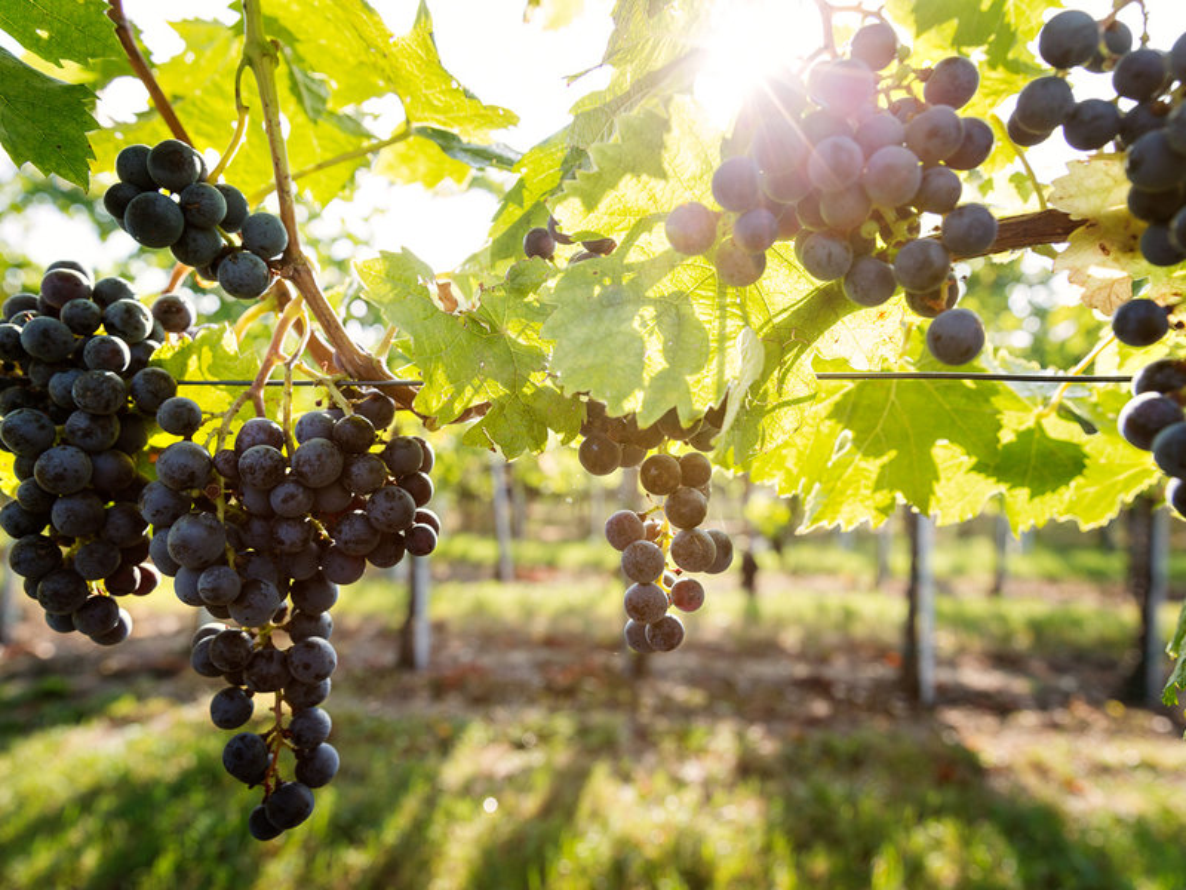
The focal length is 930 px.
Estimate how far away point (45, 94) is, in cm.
33.9
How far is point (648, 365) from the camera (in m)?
0.280
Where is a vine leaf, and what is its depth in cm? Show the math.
Pixel: (463, 335)
Endpoints: (359, 266), (537, 386)
Size in the image = √((537 − 359)² + (386 − 266)²) = 215 px
Physical size ≈ 7.4 cm
Depth = focal length × physical size ÷ size in the image = 930 × 7.4 ÷ 215 = 32.0 cm
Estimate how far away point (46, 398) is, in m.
0.337
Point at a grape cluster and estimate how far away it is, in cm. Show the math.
Pixel: (282, 567)
Endpoints: (255, 834), (304, 416)
Size in the image = √((304 − 255)² + (834 − 416)²) = 421 px
Physical size ≈ 14.3 cm
Depth = focal length × physical size ÷ size in the image = 930 × 14.3 ÷ 421 = 31.6 cm
